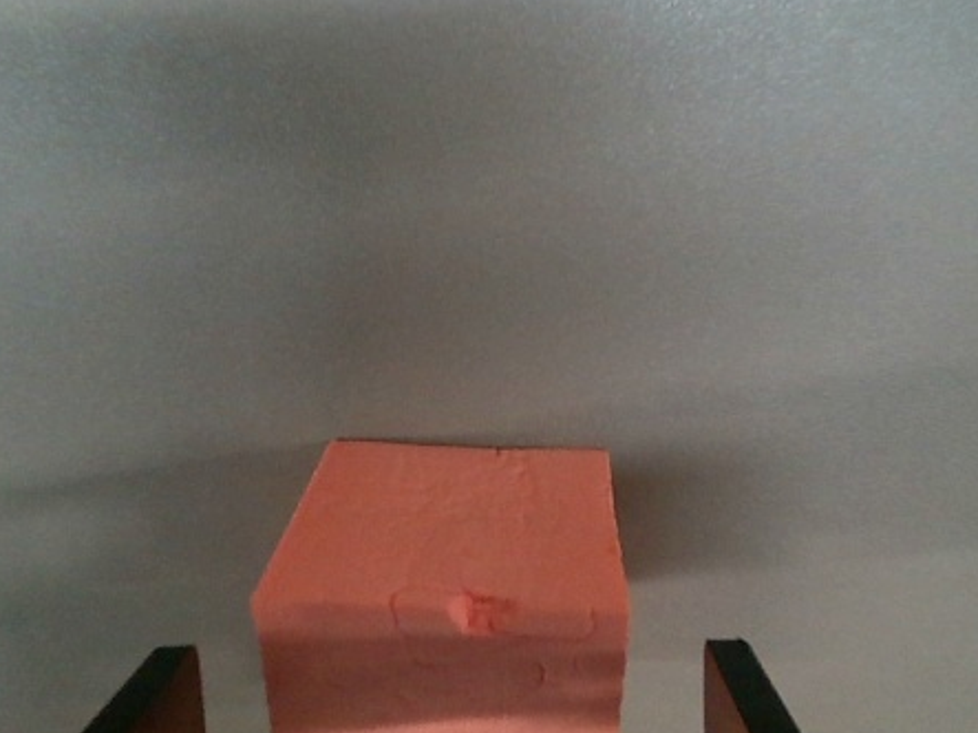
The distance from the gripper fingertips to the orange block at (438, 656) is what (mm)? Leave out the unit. 30
